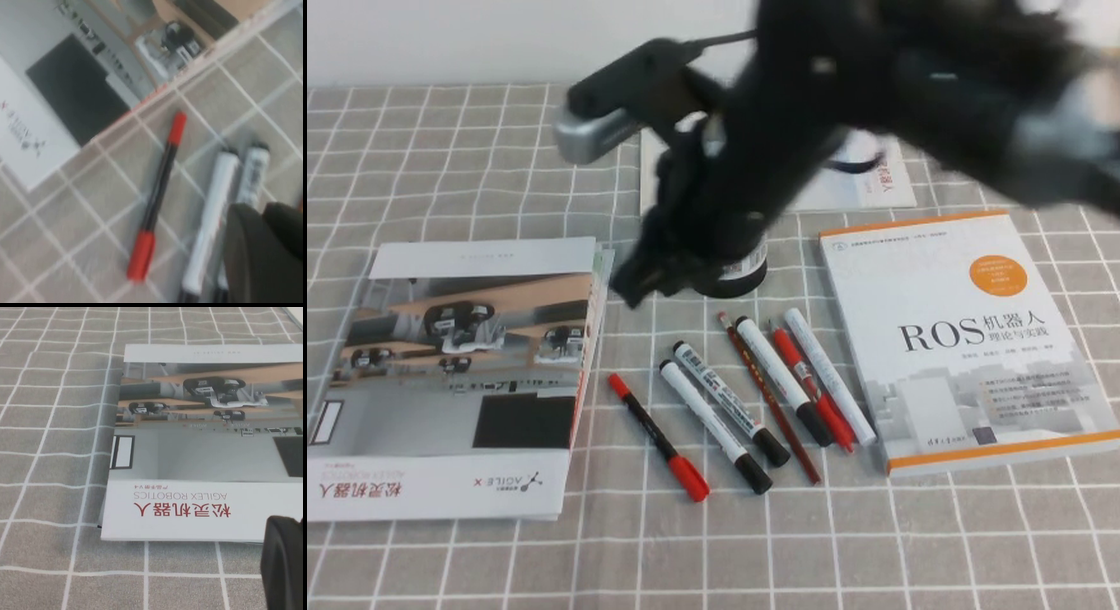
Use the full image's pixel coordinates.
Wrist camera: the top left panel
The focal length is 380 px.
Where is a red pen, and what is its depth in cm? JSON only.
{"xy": [156, 202], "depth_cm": 29.7}
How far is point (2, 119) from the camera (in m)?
0.296
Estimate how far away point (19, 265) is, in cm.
30.8
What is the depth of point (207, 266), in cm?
29.4
